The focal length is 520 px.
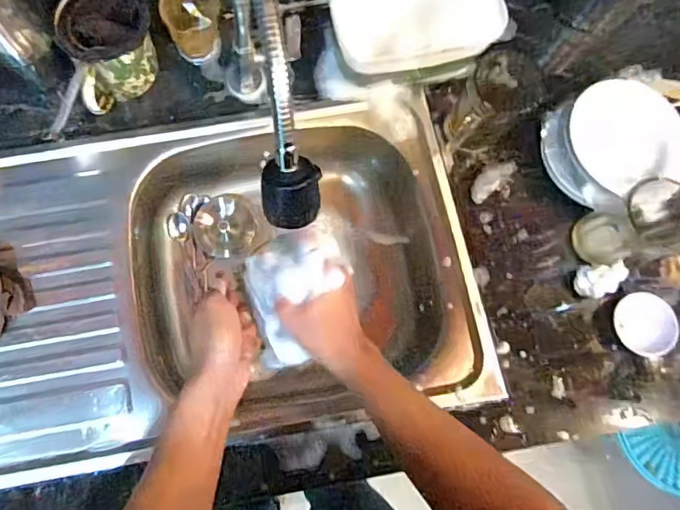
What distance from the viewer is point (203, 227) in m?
0.720

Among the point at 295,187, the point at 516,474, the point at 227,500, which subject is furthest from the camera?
the point at 227,500

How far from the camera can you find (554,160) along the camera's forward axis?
0.673 meters

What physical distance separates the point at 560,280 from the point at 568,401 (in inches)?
5.49

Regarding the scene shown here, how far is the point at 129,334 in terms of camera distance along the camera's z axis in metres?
0.580

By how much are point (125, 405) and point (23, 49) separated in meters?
0.433

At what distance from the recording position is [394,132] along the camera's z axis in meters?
0.673

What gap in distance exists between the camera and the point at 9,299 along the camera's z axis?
538 mm

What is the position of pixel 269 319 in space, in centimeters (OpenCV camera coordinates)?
(-7.4, 6.5, 51.5)

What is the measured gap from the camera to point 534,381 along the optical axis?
63.8 cm

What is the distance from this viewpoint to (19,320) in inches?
21.65

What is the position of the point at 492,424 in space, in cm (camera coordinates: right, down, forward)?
(16.5, 19.0, 61.8)

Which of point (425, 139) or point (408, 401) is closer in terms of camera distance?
point (408, 401)

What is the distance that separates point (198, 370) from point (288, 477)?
0.713 feet

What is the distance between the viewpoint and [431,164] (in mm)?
671

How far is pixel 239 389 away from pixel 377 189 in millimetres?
391

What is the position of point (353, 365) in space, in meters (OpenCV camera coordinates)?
(0.009, 0.100, 0.480)

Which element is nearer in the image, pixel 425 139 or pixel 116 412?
pixel 116 412

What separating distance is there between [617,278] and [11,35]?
73.9cm

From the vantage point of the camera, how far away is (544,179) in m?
0.680

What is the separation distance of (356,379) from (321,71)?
16.08 inches

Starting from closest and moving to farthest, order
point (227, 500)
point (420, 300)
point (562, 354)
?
point (227, 500)
point (562, 354)
point (420, 300)

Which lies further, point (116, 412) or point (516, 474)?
point (116, 412)
